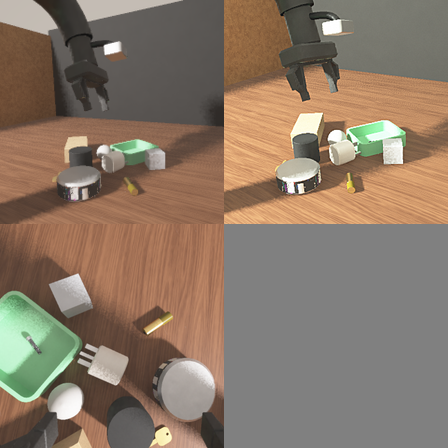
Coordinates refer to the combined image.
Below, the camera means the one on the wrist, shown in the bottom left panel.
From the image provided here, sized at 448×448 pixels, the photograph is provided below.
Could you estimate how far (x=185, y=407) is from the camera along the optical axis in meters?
0.224

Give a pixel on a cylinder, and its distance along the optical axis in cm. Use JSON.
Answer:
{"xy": [129, 427], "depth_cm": 20.1}

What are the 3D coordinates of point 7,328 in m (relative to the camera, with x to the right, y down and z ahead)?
(-0.140, -0.010, 0.260)

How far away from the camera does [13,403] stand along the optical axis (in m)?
0.253

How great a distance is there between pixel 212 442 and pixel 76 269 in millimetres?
267

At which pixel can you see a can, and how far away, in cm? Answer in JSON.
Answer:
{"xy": [184, 389], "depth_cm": 22.6}

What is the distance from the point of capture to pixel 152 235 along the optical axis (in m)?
0.286

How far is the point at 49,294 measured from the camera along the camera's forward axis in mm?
270

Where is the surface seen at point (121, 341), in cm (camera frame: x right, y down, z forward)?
(1.6, 0.9, 26.6)

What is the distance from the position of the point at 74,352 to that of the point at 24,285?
0.128 m

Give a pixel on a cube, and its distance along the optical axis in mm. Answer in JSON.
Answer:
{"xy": [71, 295], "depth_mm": 231}

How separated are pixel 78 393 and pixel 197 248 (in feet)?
0.992

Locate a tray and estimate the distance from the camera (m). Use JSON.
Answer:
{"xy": [15, 354], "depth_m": 0.257}

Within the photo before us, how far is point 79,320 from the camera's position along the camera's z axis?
26.7 centimetres

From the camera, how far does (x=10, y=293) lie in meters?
0.238

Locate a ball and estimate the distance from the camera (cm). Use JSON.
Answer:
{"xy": [65, 401], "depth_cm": 21.4}

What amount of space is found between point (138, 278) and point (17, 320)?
186 millimetres

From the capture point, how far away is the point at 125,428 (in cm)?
20.1

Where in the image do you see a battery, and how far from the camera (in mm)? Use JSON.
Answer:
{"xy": [157, 323], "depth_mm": 256}

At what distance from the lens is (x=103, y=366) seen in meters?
0.218
